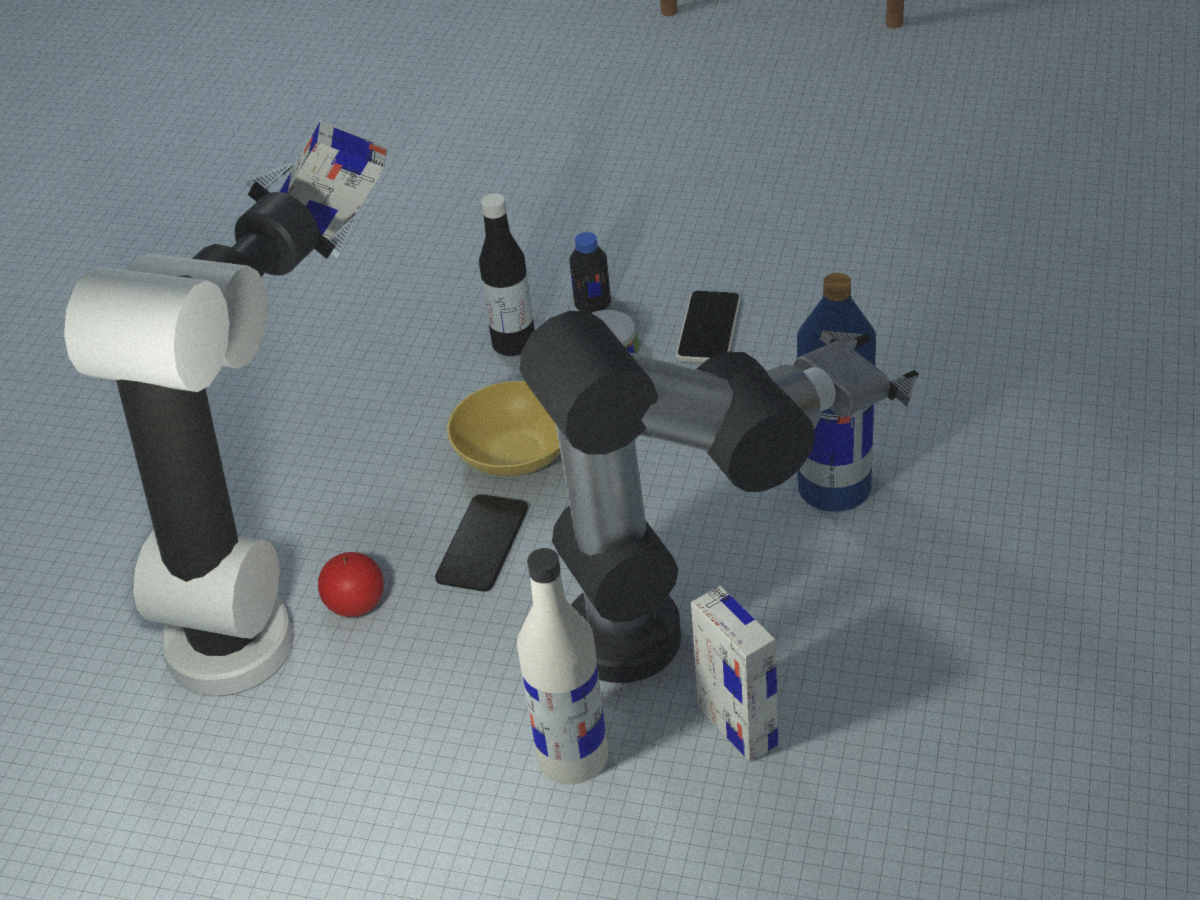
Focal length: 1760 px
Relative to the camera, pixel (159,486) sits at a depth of 5.9 feet.
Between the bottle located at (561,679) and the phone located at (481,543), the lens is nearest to the bottle.
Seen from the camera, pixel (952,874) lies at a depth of 5.6 feet.
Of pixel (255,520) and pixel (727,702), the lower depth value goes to pixel (727,702).
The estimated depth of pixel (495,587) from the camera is 6.7 feet.
